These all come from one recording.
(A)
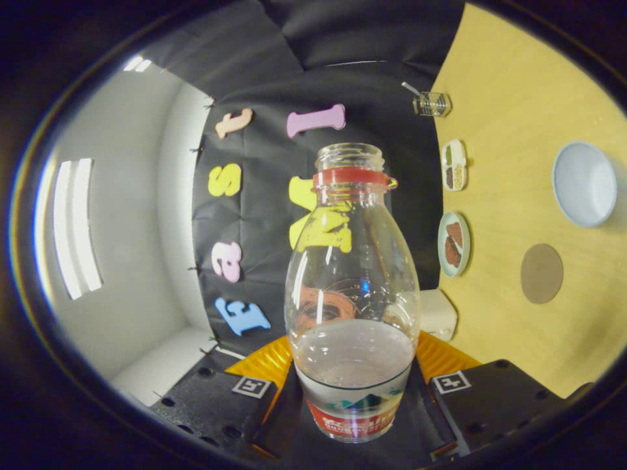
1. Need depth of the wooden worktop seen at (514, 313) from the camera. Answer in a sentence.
The z-distance from the camera to the wooden worktop seen at (514, 313) is 0.212 metres.
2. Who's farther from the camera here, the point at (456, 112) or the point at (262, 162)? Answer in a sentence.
Of the pair the point at (456, 112) and the point at (262, 162), the one farther out is the point at (262, 162).
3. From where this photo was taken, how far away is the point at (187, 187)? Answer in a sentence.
In this image, the depth of the point at (187, 187) is roughly 1.279 metres.
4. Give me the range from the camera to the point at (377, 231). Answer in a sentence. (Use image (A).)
Seen from the camera, the point at (377, 231) lies at a depth of 0.077 metres.
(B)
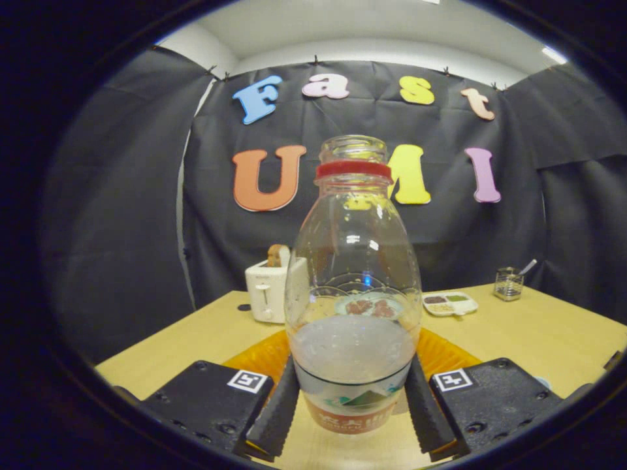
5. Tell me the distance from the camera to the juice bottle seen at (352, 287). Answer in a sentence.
Relative to the camera, the juice bottle seen at (352, 287) sits at a depth of 0.071 metres.
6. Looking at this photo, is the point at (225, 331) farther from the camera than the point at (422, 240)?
No.
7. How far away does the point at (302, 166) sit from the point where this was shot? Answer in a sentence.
From the lens, the point at (302, 166) is about 0.792 metres away.
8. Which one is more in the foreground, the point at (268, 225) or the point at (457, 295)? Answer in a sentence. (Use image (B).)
Between the point at (268, 225) and the point at (457, 295), the one that comes first in depth is the point at (457, 295).
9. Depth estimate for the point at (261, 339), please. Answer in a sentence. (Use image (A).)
The range from the camera to the point at (261, 339) is 1.079 metres.
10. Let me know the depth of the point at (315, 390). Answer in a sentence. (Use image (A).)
Looking through the camera, the point at (315, 390) is about 0.072 metres away.
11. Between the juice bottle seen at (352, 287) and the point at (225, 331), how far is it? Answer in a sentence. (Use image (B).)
Between the point at (225, 331) and the juice bottle seen at (352, 287), the distance is 0.512 metres.
